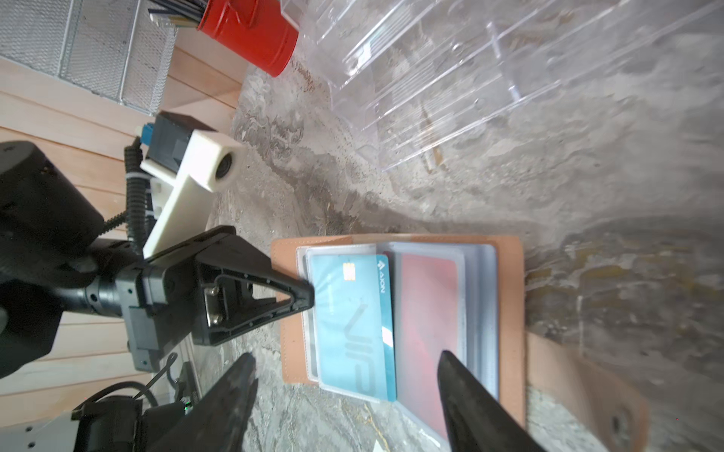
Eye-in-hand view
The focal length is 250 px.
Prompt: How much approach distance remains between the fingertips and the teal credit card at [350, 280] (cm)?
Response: 6.1

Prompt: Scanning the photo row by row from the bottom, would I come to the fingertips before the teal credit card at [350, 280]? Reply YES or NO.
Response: YES

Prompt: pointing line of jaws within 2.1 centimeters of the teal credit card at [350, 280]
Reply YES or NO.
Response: YES

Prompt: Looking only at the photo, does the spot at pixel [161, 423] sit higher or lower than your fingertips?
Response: lower

